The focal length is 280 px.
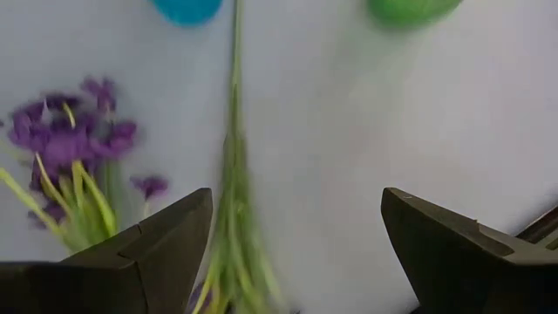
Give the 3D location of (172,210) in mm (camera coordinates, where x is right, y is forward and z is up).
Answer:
(-31, 84, -16)

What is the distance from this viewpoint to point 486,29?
0.247m

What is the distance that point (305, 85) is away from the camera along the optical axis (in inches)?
9.68

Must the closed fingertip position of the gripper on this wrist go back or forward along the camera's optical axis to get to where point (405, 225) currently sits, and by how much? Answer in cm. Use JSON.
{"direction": "back", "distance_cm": 1.9}

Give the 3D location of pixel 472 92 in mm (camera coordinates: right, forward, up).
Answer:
(172, 248, 56)

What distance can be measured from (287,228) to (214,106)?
12.3 cm

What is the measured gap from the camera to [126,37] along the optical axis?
0.798ft

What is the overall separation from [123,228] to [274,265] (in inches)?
5.32

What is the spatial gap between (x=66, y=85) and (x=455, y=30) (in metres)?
0.343

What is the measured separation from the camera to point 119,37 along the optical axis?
0.797ft

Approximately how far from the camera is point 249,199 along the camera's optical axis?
0.242 m

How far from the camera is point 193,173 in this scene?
24.5cm

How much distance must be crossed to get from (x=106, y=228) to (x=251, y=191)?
12.0 centimetres

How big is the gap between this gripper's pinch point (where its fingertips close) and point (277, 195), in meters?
0.139

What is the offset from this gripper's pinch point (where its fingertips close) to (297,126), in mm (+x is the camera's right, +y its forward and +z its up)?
(6, 137, 44)

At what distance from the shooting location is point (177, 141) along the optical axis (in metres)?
0.245

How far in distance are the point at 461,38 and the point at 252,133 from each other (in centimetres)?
20.2

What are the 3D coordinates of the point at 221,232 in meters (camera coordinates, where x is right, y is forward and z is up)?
(-0.047, 0.236, -0.064)

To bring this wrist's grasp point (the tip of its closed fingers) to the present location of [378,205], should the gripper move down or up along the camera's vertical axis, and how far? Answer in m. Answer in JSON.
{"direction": "down", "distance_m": 0.025}

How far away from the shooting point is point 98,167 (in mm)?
224

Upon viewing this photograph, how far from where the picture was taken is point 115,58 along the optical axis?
9.57 inches

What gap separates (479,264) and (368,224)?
19.3 centimetres
